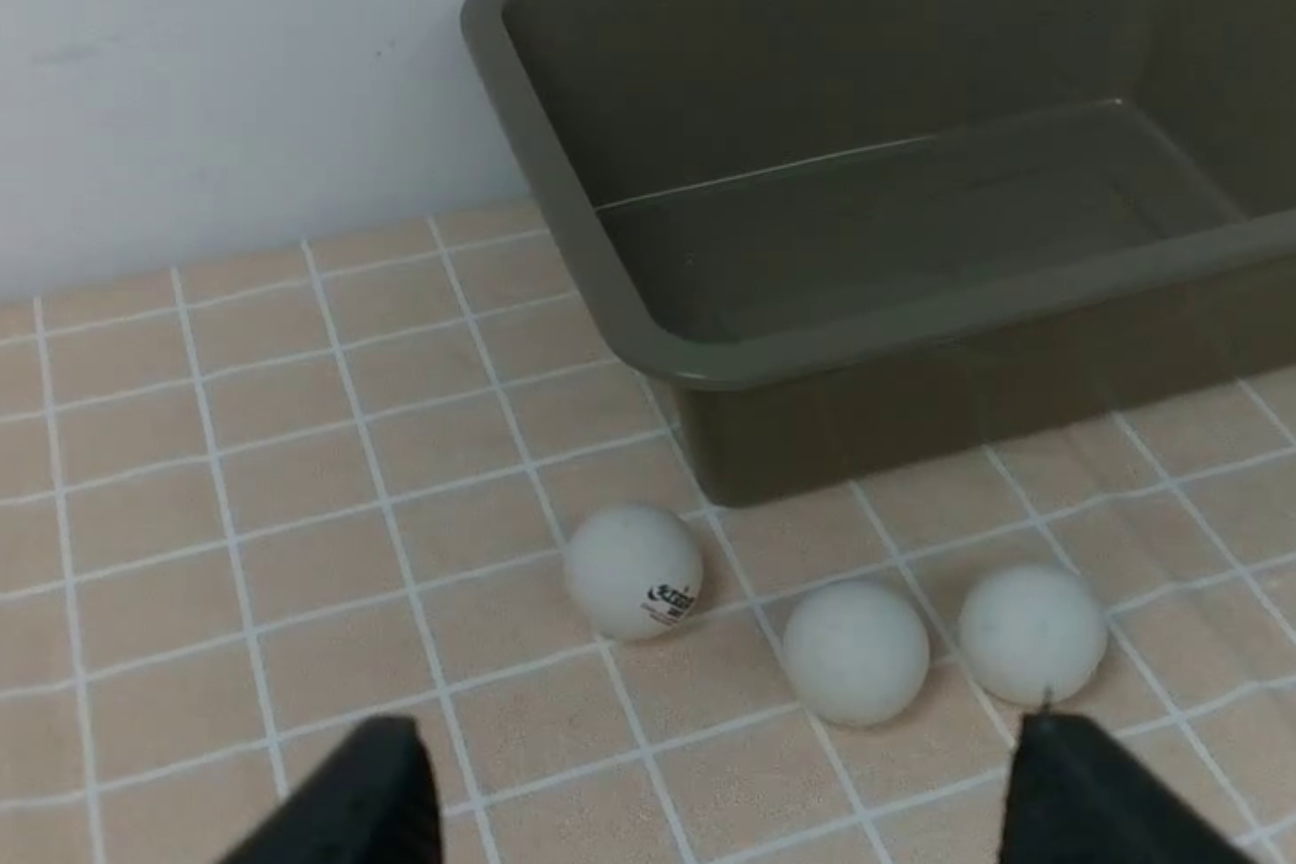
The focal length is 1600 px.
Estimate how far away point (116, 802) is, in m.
0.43
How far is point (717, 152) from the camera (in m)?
0.62
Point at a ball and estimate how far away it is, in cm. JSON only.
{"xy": [852, 626], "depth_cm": 43.2}
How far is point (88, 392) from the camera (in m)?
0.55
